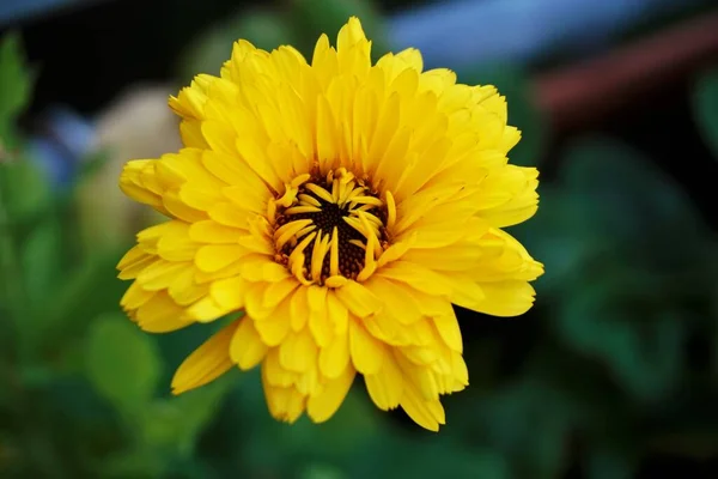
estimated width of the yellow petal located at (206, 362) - 6 mm.
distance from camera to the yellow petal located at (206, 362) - 222 mm.
